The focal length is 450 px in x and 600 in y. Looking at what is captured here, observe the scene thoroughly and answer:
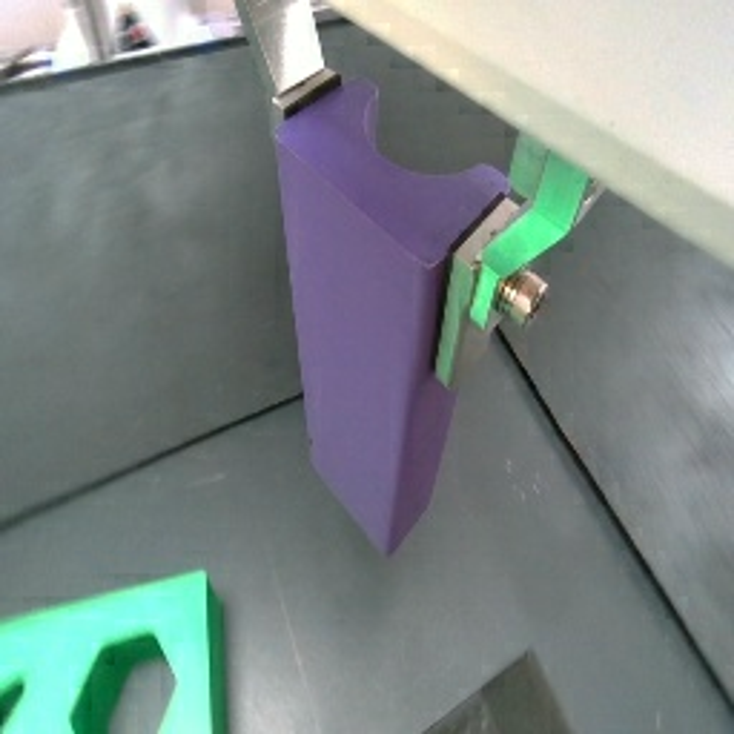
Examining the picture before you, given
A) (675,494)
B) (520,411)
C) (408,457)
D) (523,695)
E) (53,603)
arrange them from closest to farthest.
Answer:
(408,457) < (523,695) < (53,603) < (675,494) < (520,411)

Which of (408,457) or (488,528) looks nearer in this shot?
(408,457)

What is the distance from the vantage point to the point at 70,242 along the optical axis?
308mm

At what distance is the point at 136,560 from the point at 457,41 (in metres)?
0.332

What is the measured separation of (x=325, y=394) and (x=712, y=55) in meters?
0.151

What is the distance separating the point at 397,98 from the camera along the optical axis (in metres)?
0.373

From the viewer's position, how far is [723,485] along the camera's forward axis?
307mm

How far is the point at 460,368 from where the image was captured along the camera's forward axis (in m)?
0.133

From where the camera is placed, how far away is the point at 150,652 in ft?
0.903

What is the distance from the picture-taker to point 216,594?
12.16 inches

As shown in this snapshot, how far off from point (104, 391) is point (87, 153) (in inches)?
4.95

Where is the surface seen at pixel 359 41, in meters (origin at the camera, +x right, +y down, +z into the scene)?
(0.001, -0.196, 0.357)

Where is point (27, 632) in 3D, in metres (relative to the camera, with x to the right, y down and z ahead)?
(-0.184, 0.111, 0.246)

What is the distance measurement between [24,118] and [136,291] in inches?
4.10

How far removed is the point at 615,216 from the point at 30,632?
1.533ft

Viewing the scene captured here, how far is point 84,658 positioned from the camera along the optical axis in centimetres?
24.2

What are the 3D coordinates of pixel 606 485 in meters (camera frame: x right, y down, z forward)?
(0.195, 0.070, 0.349)

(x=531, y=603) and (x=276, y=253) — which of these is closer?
(x=531, y=603)

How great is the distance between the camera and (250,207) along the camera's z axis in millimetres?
345

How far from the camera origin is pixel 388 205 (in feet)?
0.384

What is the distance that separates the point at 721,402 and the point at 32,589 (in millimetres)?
489

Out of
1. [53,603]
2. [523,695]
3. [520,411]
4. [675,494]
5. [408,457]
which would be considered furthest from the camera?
[520,411]
